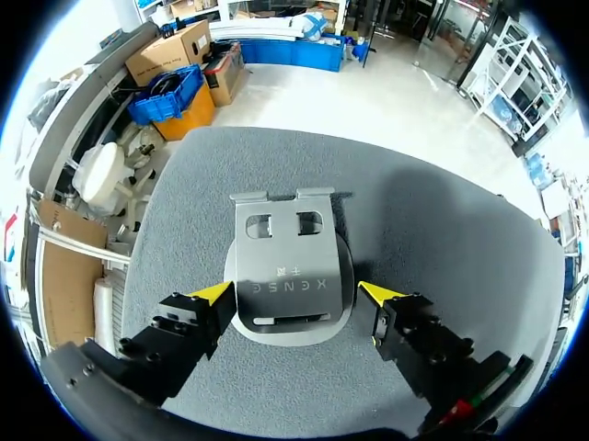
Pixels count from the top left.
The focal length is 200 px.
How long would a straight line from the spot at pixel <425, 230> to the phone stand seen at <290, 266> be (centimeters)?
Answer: Roughly 11.1 centimeters.
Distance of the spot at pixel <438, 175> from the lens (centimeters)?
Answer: Roughly 14.8 centimeters.
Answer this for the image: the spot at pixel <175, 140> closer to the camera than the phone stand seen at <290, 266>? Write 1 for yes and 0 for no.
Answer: 0
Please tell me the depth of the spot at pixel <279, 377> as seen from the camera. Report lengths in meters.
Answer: Roughly 0.093 meters.
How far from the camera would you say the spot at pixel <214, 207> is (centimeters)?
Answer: Roughly 12.9 centimeters.
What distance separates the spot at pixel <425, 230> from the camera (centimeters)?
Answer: Roughly 13.0 centimeters.
